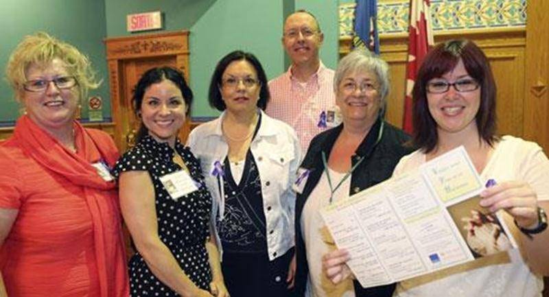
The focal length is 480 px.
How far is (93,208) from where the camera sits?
5.59 feet

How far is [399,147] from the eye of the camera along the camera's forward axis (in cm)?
195

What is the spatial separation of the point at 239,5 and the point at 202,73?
37.0 inches

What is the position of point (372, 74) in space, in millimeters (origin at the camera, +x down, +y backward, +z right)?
(-314, -2025, 417)

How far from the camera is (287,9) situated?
497 centimetres

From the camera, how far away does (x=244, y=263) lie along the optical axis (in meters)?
2.22

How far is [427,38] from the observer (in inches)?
161

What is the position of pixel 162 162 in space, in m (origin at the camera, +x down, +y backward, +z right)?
(0.06, -1.87, -0.44)

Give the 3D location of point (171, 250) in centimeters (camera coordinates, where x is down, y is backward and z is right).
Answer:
(39, -184, -40)

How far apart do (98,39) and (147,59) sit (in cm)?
93

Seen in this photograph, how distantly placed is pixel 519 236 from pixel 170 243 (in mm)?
1204

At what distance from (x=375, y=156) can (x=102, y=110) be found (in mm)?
5570

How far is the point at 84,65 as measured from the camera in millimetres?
1794

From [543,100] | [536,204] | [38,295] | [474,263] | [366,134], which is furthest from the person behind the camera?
[543,100]

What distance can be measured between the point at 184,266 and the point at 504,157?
47.7 inches

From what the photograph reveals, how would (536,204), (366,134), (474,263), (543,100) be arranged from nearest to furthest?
(536,204)
(474,263)
(366,134)
(543,100)

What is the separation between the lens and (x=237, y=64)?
2.38 metres

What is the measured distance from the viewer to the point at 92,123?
6492 mm

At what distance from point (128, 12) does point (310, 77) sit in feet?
13.2

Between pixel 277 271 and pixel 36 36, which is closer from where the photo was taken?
pixel 36 36

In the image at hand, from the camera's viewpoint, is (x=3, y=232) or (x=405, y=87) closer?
(x=3, y=232)

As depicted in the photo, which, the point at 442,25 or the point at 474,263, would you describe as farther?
the point at 442,25

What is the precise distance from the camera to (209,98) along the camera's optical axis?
251 cm
